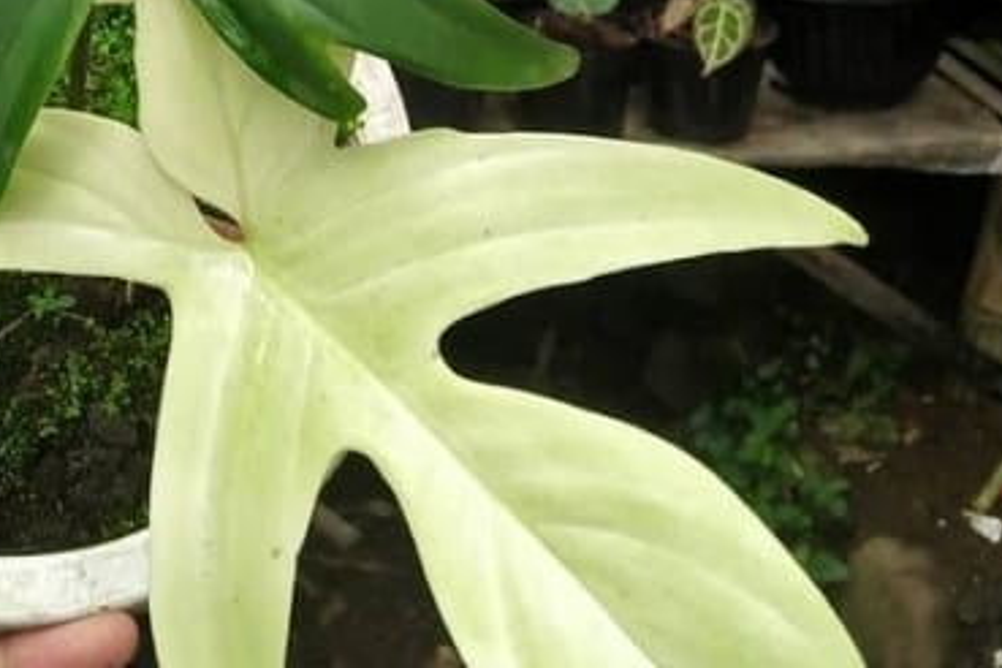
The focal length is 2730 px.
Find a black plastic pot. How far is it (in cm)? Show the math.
Position in the image: (856, 23)
Edges: (764, 12), (954, 23)
Size in the image = √((954 - 764)² + (23 - 12)²) = 190 px
True size ≈ 12.5 cm
Depth = focal length × true size / size in the image = 2730 × 12.5 / 190 = 179.6 cm
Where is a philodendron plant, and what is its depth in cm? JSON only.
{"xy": [245, 300], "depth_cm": 88.1}
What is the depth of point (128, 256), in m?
0.899
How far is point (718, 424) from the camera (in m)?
2.064
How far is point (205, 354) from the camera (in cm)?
86.4
